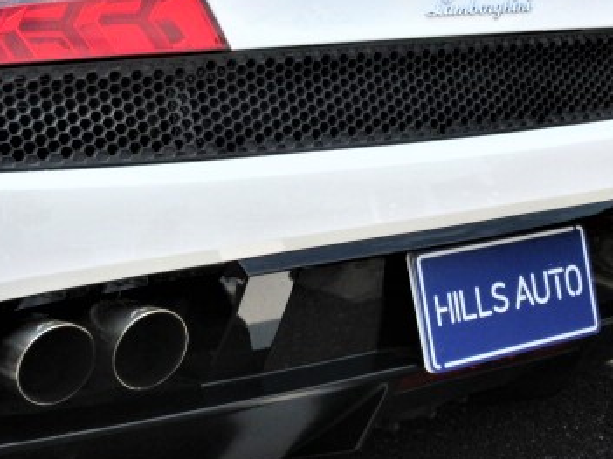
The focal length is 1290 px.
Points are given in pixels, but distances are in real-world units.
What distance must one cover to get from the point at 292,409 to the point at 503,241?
512 mm

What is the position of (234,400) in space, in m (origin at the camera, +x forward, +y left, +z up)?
(2.12, 0.12, -0.28)

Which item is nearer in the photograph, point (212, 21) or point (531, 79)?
point (212, 21)

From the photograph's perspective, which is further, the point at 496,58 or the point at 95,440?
the point at 496,58

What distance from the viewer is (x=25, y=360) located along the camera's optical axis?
6.20 ft

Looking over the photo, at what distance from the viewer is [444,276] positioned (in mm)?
2286

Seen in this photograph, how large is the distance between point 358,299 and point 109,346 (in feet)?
1.63

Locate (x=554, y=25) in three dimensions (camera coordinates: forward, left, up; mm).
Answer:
(2472, -476, 392)

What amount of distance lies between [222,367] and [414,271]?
0.38m

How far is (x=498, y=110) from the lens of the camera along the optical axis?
239cm

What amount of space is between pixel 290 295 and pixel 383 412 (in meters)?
0.32

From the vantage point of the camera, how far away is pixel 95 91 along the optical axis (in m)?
1.97

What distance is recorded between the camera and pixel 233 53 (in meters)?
2.07

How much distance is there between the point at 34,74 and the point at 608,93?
1205 millimetres

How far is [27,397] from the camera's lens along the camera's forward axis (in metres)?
1.90

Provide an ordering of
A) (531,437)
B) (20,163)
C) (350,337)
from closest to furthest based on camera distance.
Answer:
1. (20,163)
2. (350,337)
3. (531,437)

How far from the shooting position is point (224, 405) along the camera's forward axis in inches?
82.6

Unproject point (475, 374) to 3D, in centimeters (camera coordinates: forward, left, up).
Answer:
(245, -32, -27)

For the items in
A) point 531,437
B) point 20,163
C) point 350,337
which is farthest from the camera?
point 531,437

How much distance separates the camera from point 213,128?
2060mm

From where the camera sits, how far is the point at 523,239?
94.1 inches

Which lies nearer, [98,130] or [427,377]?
[98,130]

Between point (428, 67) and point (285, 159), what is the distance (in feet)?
1.22
